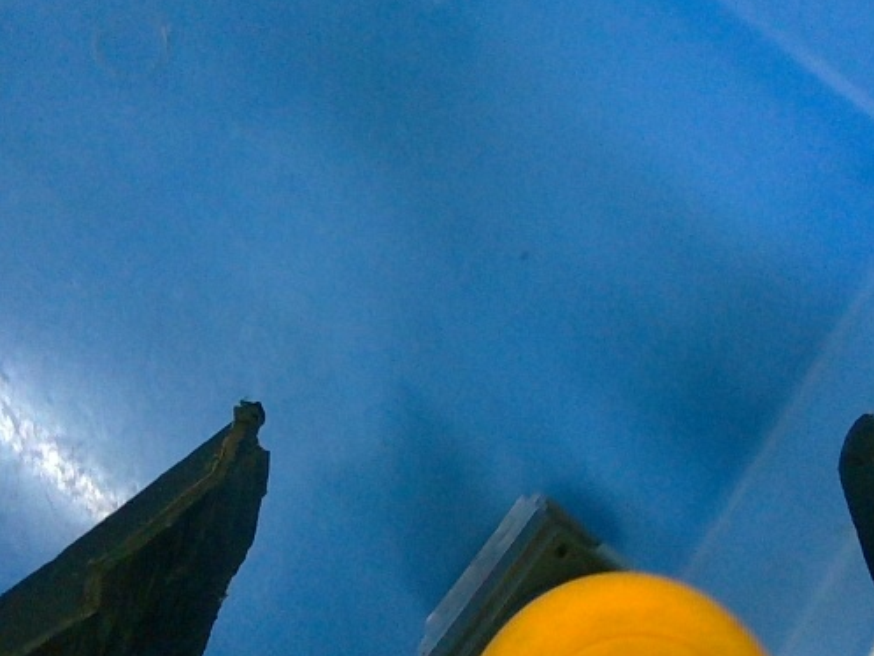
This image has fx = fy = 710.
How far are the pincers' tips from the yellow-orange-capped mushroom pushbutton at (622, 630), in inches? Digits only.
1.1
